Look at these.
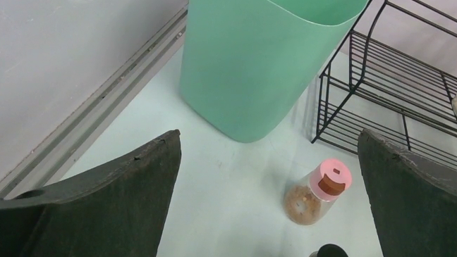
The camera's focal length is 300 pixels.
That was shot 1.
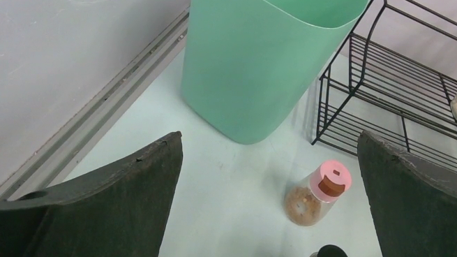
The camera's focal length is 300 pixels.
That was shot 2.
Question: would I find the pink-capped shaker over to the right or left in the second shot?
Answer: right

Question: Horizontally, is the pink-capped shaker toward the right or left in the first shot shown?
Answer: right

